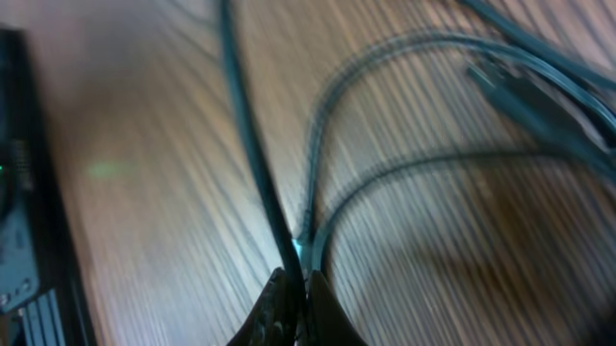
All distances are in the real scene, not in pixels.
The vector from point (436, 82) to point (150, 75) has a length of 0.179 m.
As for point (436, 82) and point (150, 75), the farther away is point (150, 75).
Point (399, 111) is at a depth of 0.128 m.
